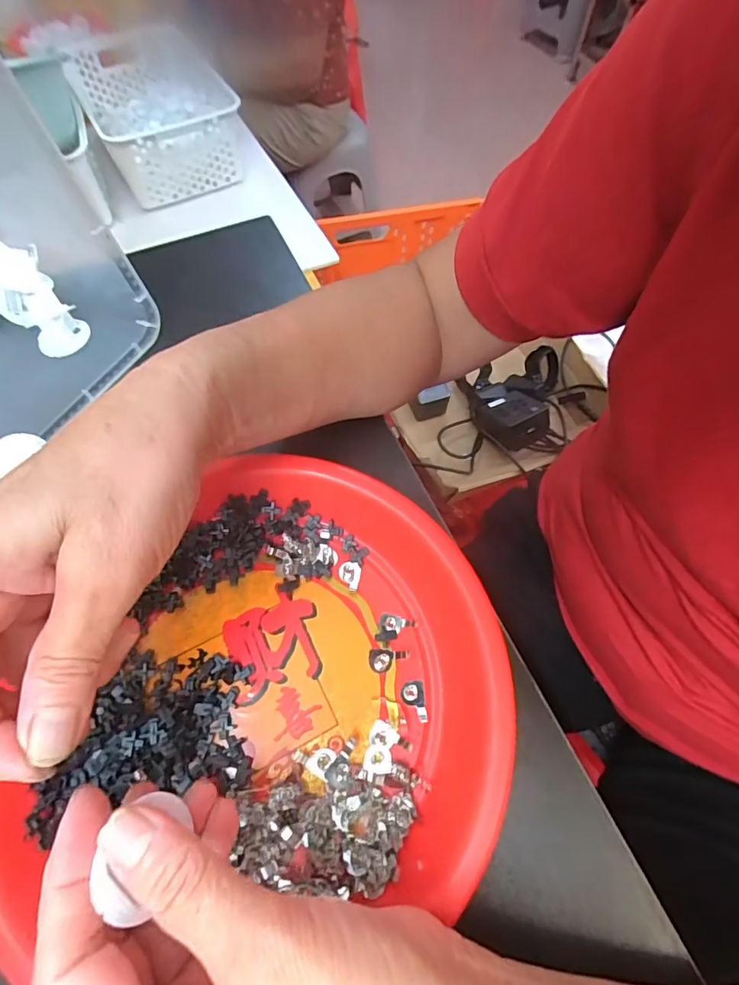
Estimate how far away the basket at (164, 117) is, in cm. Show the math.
Edge pixels: (118, 34), (212, 193)
Actual size ~ 31.0 cm
Size in pixels = sqrt((212 - 118)**2 + (193 - 34)**2) = 185 px
Focal length ~ 490 px
Depth = focal length * actual size / size in pixels = 490 * 31.0 / 185 = 82.1 cm
